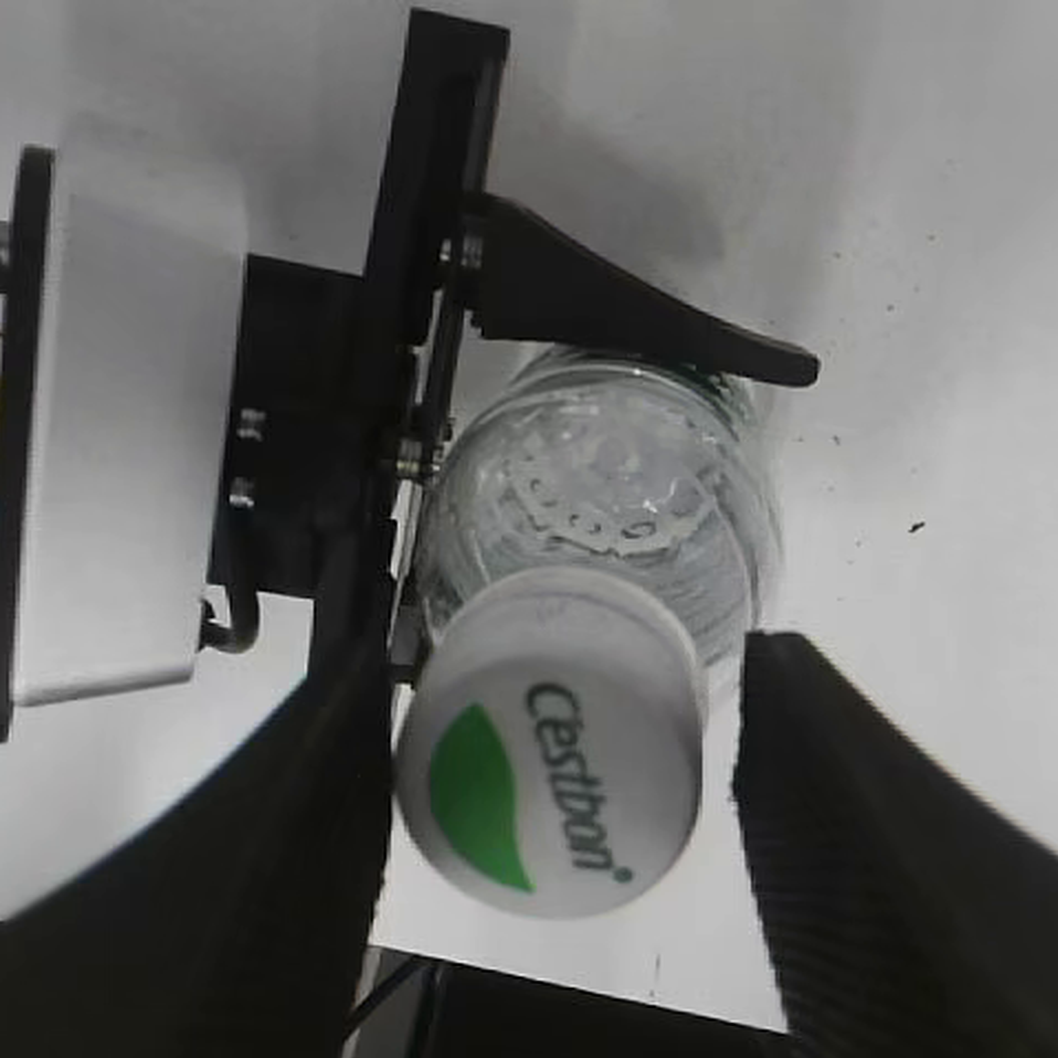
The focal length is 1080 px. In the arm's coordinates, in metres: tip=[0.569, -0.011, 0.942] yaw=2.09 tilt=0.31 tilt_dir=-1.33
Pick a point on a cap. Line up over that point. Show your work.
Cap: pixel (553, 763)
Spot straight below the gripper: (567, 716)
Offset right in the picture ≈ 0.003 m
Offset up in the picture ≈ 0.003 m
Picture right, in the arm's axes = (cos(yaw), sin(yaw)) = (cos(2.09), sin(2.09)) = (-0.496, 0.868)
Picture up, in the arm's axes = (-sin(yaw), cos(yaw)) = (-0.868, -0.496)
Move = offset right × picture right + offset up × picture up = 0.003 × (-0.496, 0.868) + 0.003 × (-0.868, -0.496) = (-0.004, 0.001) m
Goal = tip + move = (0.569, -0.011) + (-0.004, 0.001) = (0.565, -0.010) m
Length of the move = √((-0.004)² + 0.001²) = 0.004 m
Lined up already (within 0.02 m)? 0.004 < 0.02, so yes
